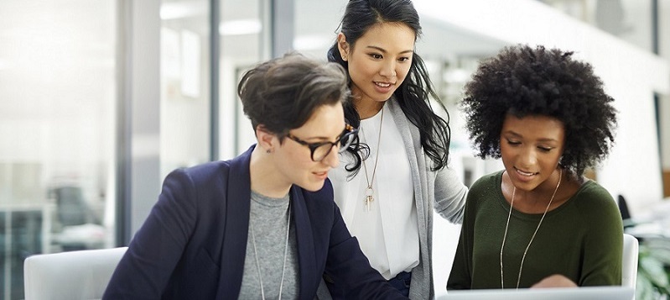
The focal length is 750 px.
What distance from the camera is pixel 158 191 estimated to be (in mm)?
4316

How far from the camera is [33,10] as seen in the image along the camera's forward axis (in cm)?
381

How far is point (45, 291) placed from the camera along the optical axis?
182cm

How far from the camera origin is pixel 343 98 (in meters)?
1.69

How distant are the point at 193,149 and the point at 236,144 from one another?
0.44m

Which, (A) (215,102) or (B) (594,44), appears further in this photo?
(B) (594,44)

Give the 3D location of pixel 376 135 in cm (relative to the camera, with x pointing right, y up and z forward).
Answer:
(12, 4, 219)

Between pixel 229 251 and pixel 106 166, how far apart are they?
8.66 ft

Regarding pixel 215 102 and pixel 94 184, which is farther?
pixel 215 102

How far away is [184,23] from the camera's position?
476 cm

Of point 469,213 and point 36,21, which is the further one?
point 36,21

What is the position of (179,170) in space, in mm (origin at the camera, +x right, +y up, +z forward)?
(-354, -46, 1699)

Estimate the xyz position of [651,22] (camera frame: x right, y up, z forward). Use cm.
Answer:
(482, 194, 1142)

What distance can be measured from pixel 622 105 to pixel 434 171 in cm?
750

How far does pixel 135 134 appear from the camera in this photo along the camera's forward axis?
4.15m

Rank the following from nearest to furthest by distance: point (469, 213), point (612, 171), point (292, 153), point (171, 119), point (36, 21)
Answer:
point (292, 153)
point (469, 213)
point (36, 21)
point (171, 119)
point (612, 171)

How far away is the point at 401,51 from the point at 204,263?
790 millimetres

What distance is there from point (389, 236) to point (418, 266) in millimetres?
123

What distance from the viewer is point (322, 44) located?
859 cm

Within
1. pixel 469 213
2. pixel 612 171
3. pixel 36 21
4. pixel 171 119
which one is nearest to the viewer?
pixel 469 213

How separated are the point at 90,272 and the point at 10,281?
214 centimetres

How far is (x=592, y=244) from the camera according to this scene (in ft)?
5.43

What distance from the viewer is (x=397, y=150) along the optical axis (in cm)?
218
